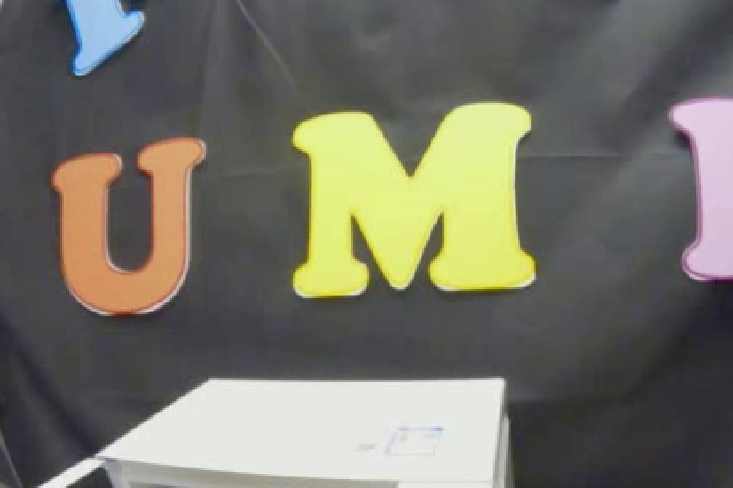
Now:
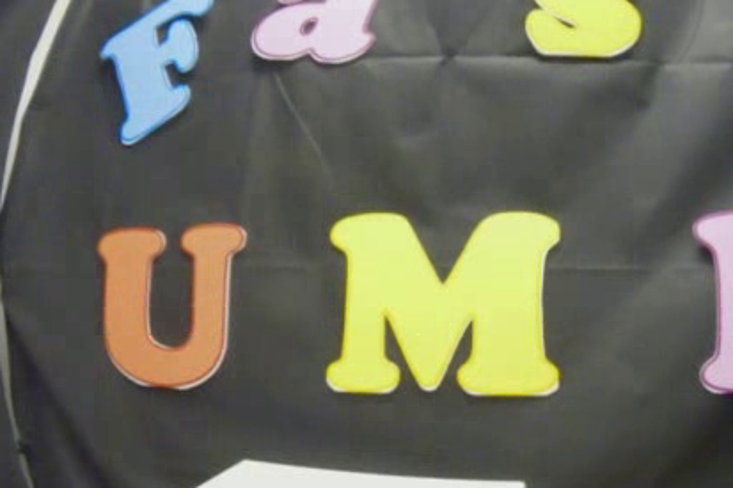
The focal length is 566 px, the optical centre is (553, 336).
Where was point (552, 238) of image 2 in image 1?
[524, 127]
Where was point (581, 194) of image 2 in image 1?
[552, 84]
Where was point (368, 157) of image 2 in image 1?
[329, 60]
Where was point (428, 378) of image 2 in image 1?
[399, 276]
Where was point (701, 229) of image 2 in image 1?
[678, 115]
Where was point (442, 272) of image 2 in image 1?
[410, 166]
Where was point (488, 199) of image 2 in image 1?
[456, 92]
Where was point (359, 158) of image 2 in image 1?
[320, 62]
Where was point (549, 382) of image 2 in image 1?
[525, 273]
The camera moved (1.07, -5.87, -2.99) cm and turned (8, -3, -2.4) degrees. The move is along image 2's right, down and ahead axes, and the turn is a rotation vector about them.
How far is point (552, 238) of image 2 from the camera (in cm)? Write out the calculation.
In image 1: (524, 127)
Lens distortion: too large to triangulate
Depth ≈ 81.1 cm
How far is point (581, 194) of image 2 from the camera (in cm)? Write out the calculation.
In image 1: (552, 84)
Lens distortion: too large to triangulate
Depth ≈ 80.2 cm
